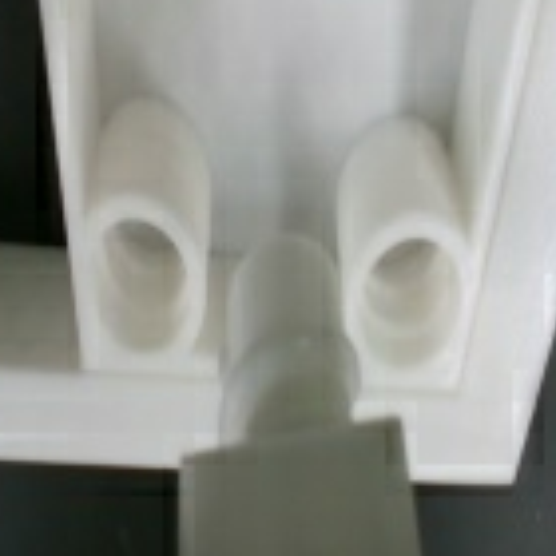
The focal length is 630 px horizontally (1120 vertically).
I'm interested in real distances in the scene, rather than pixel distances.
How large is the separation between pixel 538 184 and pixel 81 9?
108 millimetres

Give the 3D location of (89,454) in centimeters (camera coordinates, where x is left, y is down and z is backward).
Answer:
(5.4, 2.9, -17.8)

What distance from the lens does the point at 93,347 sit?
165 mm

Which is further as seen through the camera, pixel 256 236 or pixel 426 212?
pixel 256 236

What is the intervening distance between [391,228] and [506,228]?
2.7cm

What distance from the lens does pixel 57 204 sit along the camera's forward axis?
0.181m

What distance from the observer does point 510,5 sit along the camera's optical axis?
0.137m

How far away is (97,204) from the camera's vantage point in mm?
150

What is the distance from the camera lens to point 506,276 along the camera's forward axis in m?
0.157

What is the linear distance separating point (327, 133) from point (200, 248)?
0.041 meters

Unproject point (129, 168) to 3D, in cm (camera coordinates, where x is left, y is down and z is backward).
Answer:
(3.6, -1.5, -15.3)

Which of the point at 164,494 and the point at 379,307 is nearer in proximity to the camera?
the point at 379,307

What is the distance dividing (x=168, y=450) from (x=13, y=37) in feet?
0.243

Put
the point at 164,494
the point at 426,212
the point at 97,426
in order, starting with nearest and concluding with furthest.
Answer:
the point at 426,212 < the point at 97,426 < the point at 164,494

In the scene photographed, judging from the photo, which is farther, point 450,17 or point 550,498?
point 550,498

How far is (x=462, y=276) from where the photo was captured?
15.8 centimetres

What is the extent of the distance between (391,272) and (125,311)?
0.074 metres

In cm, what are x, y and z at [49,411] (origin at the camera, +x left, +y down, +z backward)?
(6.3, 2.1, -17.2)

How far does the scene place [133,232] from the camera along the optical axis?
0.589 feet

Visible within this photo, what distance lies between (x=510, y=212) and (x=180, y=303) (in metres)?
0.083

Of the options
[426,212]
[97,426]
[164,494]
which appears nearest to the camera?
[426,212]

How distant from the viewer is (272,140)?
17.3 centimetres

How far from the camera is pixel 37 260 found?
184mm
